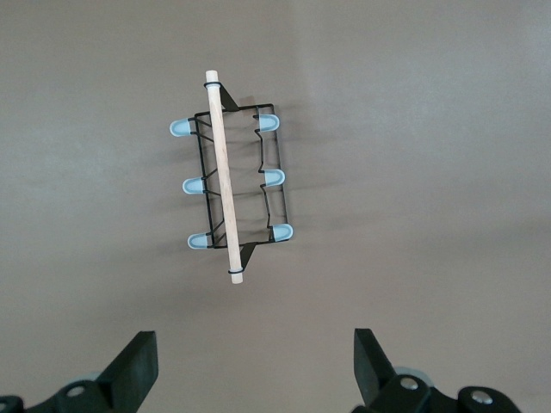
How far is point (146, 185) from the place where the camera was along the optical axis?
22.37 inches

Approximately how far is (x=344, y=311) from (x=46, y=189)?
22.11 inches

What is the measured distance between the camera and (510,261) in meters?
0.569

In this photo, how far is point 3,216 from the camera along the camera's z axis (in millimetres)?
580

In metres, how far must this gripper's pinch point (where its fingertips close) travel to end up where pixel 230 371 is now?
0.504

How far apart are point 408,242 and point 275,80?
0.351 meters

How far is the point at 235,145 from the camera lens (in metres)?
0.557

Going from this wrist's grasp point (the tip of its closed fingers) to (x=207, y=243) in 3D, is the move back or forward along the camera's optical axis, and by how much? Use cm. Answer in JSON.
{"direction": "forward", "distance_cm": 34.5}

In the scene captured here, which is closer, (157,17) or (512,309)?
(157,17)

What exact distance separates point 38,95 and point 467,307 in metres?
0.819

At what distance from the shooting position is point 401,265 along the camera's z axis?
0.575 meters

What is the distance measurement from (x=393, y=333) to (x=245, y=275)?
28.1 cm

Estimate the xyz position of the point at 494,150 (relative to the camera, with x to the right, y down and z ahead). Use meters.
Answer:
(0.358, -0.099, 0.547)

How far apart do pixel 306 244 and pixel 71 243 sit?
0.413 metres

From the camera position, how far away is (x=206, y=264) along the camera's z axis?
0.583 metres

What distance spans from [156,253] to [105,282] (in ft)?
0.358

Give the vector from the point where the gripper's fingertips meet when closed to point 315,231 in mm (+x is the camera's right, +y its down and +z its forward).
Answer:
(74, -27, 407)

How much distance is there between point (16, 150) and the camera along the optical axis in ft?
1.855

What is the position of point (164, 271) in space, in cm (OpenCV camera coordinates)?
(-20.1, 10.8, 58.6)

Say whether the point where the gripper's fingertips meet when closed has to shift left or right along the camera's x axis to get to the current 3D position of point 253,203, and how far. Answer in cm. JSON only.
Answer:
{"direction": "left", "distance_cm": 3.2}

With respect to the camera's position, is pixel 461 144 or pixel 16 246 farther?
pixel 16 246

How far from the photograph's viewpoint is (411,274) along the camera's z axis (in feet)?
1.890

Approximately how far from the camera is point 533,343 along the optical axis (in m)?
0.585

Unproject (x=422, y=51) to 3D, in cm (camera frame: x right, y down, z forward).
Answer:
(23.1, -25.6, 53.1)

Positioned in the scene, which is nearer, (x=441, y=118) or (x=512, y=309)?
(x=441, y=118)
